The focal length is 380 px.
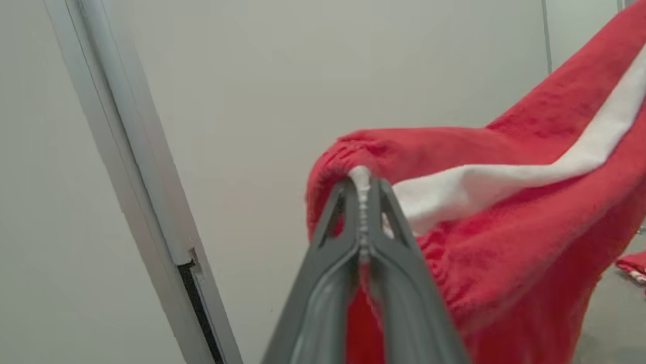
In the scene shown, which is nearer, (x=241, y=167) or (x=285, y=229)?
(x=241, y=167)

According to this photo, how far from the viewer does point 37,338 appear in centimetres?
42.9

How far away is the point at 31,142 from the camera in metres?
0.415

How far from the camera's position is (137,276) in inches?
19.12

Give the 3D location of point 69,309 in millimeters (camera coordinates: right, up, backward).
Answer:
(-275, -138, -445)

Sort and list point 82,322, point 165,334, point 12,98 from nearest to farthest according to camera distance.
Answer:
point 12,98 → point 82,322 → point 165,334

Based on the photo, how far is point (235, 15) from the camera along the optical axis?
18.77 inches

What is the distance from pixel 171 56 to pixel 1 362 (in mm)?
363

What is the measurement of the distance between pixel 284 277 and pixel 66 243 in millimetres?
270

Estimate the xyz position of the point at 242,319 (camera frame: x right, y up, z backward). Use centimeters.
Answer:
(-11.2, -19.2, -55.8)

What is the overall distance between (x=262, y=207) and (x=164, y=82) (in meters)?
0.200

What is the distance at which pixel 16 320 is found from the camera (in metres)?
0.417

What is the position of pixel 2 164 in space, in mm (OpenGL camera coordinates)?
(-317, 17, -402)

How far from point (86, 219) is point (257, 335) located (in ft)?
0.897

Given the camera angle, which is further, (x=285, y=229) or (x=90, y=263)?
(x=285, y=229)

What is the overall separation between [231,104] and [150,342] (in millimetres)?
311

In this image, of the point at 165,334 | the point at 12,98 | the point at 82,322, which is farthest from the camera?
the point at 165,334

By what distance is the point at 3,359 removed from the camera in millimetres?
412

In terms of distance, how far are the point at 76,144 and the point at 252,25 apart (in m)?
0.242

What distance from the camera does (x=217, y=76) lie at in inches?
18.95

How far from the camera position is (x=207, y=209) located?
0.509 m

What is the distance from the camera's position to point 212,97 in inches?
19.05

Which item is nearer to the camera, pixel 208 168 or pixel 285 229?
pixel 208 168
